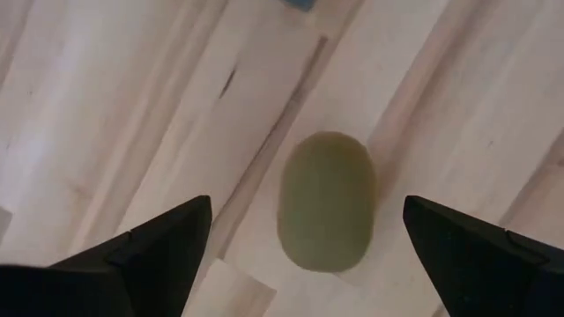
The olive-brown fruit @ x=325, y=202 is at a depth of 5 inches.
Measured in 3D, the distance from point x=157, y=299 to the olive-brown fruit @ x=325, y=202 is 3 inches.
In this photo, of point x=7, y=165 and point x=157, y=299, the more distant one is point x=7, y=165.
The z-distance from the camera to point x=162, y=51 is 7 inches.
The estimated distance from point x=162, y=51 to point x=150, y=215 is 4 inches.
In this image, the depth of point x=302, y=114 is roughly 7 inches.
